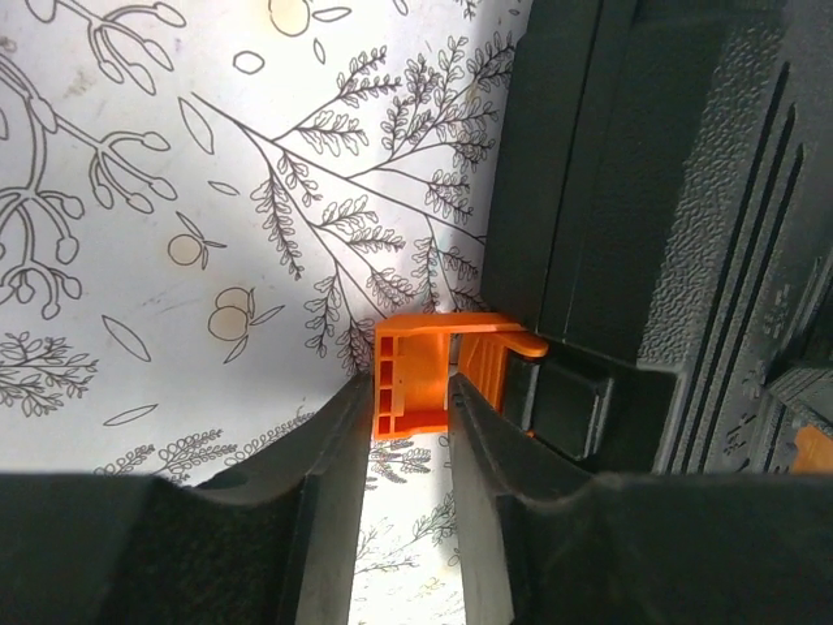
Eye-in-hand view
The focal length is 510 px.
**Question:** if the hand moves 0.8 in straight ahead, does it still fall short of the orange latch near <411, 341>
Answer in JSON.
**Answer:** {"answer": false}

